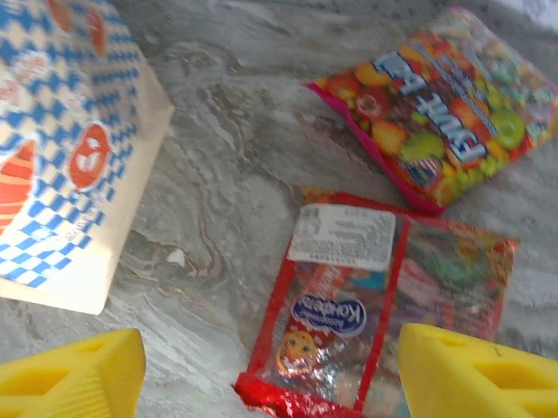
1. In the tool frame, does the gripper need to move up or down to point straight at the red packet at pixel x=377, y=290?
down
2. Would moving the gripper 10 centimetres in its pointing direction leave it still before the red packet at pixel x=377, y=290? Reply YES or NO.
YES
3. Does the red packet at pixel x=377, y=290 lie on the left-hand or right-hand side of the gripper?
right
